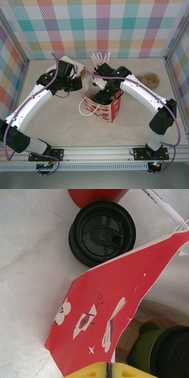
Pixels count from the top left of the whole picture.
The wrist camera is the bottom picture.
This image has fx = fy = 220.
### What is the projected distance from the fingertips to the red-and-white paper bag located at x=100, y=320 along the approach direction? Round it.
roughly 7 cm

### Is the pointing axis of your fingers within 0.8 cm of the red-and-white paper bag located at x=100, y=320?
no

